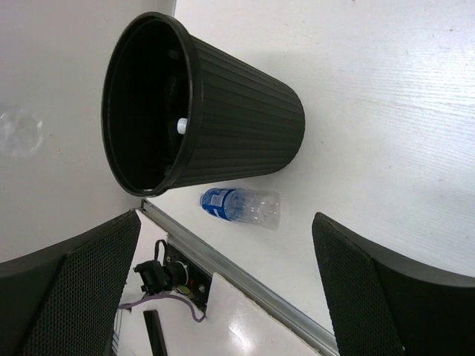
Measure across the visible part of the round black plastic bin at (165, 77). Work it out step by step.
Actual size ≈ 21.1 cm
Edges: (149, 195), (231, 56)
Apparent size = √((231 − 149)² + (195 − 56)²) = 161 px
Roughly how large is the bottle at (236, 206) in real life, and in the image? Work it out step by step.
Actual size ≈ 17.0 cm
Edges: (200, 202), (279, 211)
Apparent size = √((279 − 200)² + (211 − 202)²) = 80 px
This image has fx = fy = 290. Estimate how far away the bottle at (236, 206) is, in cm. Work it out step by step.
Distance = focal length × actual size / apparent size = 290 × 17.0 / 80 = 61.6 cm
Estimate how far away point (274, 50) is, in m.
0.553
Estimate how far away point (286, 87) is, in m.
0.498
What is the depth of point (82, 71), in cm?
73.1
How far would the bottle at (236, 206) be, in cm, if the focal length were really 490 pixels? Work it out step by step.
Distance = focal length × actual size / apparent size = 490 × 17.0 / 80 = 104.1 cm
